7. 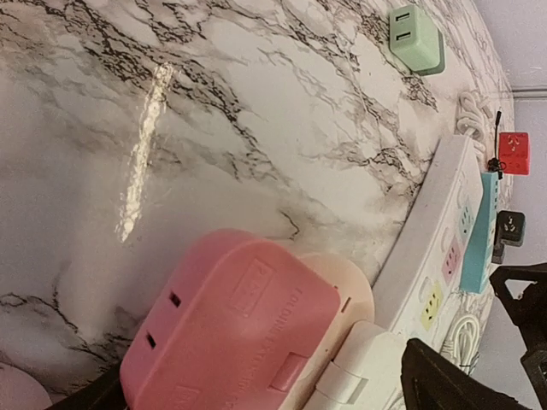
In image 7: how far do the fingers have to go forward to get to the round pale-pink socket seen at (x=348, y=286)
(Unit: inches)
1.3
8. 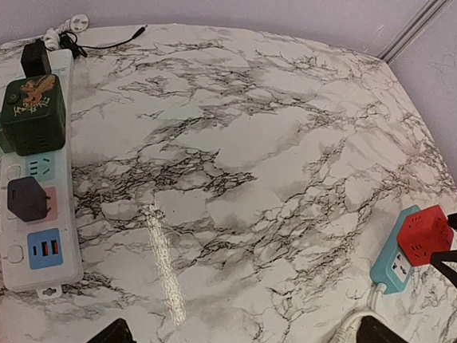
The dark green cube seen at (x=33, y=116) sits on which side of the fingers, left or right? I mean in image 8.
left
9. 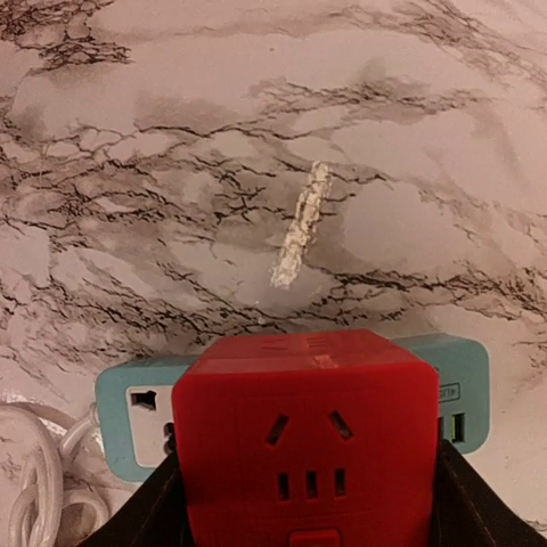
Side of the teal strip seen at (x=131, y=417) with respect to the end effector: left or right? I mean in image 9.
left
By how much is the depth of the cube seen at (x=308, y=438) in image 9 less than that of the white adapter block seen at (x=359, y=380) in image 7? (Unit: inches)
1.2
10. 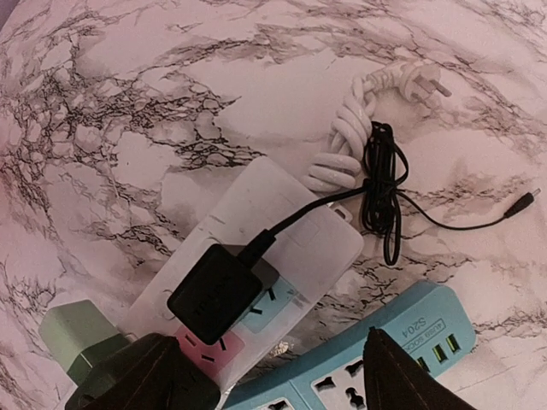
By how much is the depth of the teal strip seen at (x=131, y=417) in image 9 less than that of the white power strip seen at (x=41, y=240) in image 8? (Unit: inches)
2.3
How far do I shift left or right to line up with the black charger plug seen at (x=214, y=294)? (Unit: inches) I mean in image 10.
left 0.8
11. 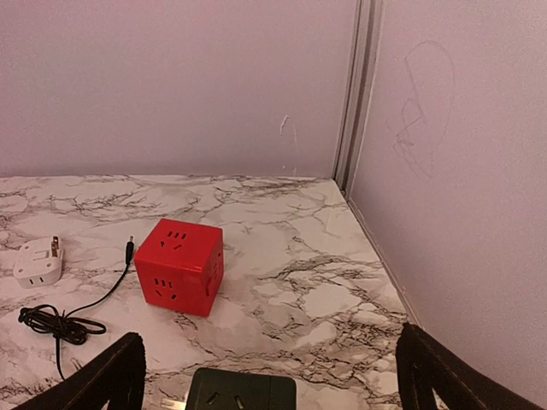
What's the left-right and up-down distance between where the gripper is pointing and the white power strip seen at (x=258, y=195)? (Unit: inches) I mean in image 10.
left 0.2; up 0.8
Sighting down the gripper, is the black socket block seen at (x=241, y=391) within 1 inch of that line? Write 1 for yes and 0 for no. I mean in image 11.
0
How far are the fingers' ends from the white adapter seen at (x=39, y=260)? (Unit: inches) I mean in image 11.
11.2
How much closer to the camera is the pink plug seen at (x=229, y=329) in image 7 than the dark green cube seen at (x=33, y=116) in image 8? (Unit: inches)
4.3
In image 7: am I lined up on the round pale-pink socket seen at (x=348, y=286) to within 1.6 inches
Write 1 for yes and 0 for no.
1
